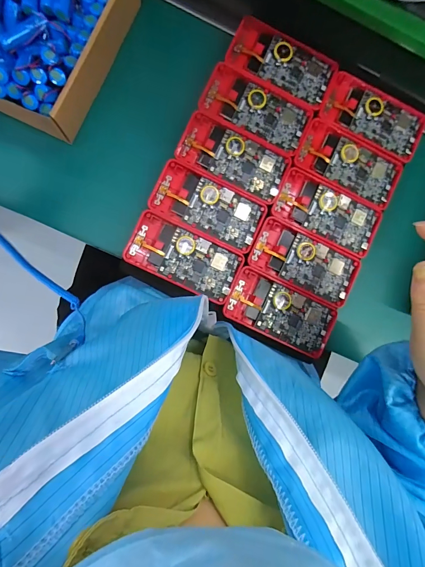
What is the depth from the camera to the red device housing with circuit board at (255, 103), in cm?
35.7
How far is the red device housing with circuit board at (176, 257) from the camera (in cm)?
34.4
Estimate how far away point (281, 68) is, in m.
0.352
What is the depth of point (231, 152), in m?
0.345
